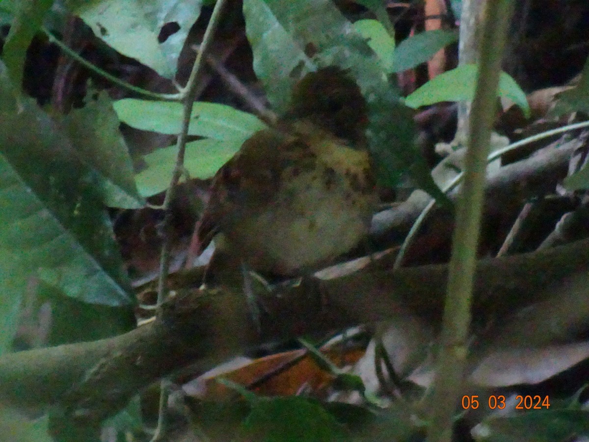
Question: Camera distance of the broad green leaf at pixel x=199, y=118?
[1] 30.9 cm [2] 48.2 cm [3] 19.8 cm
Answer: 2

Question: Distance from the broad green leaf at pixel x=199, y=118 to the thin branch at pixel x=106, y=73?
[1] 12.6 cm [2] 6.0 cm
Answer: 2

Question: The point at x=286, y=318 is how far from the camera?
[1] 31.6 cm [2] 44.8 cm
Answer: 2

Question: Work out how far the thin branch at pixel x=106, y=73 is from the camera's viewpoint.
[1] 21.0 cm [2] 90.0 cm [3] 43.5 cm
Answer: 3

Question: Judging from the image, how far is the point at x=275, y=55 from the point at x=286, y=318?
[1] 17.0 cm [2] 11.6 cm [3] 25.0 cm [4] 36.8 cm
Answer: 2

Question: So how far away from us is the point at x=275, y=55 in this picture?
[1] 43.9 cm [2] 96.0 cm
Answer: 1

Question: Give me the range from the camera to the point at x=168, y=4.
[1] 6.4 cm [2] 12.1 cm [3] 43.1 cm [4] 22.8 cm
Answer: 3

